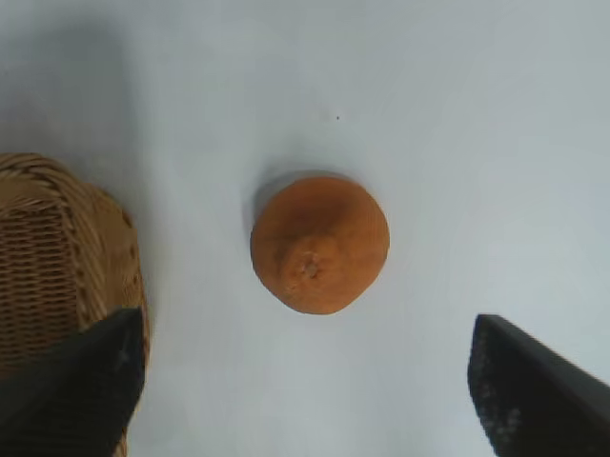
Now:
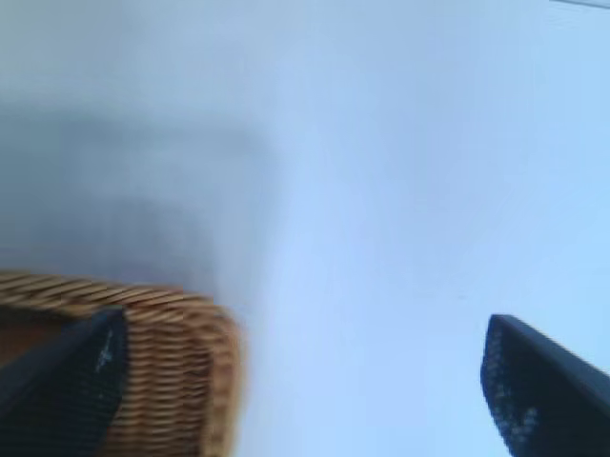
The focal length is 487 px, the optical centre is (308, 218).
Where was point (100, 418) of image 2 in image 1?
on the gripper
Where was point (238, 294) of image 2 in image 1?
[111, 176]
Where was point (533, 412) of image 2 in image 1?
on the gripper
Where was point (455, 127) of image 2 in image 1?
out of view
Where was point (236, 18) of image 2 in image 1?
out of view
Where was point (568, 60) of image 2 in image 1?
out of view
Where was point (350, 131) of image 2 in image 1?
out of view
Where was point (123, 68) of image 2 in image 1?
out of view
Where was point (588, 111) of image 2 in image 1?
out of view
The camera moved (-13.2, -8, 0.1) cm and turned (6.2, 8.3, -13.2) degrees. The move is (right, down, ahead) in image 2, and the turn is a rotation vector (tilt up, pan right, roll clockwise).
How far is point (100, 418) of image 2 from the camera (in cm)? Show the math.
Same point in image 1: it moves with the camera, so can't triangulate
Depth ≈ 10.6 cm
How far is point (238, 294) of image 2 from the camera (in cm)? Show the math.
Same point in image 1: (111, 176)
Lens distortion: small
Corrected for the turn = (111, 176) rotated by (-6.2, -8.3, 13.2) degrees = (36, 172)
Parallax in x = 36 - 238 = -202 px
Pixels from centre = 36 - 308 = -272 px
Depth = (focal length × move right - pixels from centre × move ahead) / parallax = (487 × (-13.2) - (-272) × 0.1) / (-202) = (-6428.4 - (-27.2)) / (-202) = -6401.2 / (-202) = 31.7 cm
